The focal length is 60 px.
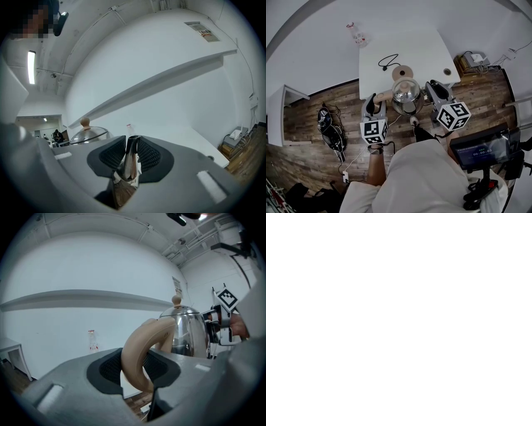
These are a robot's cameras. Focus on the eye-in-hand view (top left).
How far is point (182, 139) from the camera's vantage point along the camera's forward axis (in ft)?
2.016

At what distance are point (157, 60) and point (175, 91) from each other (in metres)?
0.424

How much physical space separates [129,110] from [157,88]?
49.1cm

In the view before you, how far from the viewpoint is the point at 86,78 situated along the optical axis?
46.11 inches

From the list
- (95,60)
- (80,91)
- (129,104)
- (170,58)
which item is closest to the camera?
(170,58)

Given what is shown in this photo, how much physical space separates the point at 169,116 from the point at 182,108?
0.646 feet

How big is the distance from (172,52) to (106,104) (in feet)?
3.984

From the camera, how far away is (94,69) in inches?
41.18

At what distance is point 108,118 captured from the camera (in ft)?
3.512

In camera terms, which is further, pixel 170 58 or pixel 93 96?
pixel 93 96

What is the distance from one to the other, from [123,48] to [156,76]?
727mm

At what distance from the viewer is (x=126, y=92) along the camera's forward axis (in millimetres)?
841

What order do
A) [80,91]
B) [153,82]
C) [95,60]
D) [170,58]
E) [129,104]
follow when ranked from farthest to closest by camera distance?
[80,91] > [95,60] > [129,104] > [153,82] > [170,58]

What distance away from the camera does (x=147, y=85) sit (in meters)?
0.803

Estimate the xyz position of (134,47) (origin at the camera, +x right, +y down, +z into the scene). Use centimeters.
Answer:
(1.8, -82.7, 70.6)

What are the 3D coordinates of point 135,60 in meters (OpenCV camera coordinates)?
(0.027, -0.577, 0.702)

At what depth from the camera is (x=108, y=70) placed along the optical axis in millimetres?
878

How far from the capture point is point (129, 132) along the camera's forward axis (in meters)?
0.908

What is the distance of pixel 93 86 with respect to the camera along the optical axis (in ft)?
3.376

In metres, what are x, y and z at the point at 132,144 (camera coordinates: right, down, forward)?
(-0.001, 0.066, 0.097)

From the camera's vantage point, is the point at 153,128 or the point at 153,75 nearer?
the point at 153,75

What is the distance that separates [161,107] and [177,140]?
48.4 cm

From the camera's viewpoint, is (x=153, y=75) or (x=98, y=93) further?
(x=98, y=93)
